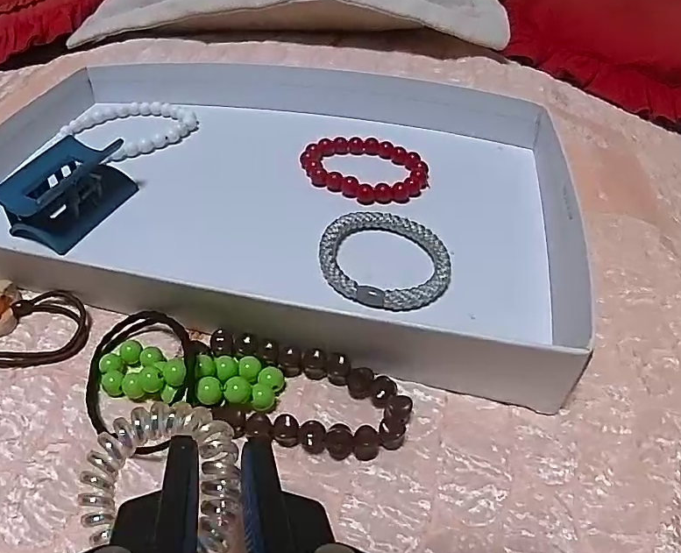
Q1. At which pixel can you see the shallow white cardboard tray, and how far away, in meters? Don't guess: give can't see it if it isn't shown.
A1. 567,265, 0.23m

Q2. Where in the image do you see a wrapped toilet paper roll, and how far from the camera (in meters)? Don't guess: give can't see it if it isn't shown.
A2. can't see it

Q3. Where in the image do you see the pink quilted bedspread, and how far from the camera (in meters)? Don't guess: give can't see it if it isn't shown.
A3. 641,485, 0.17m

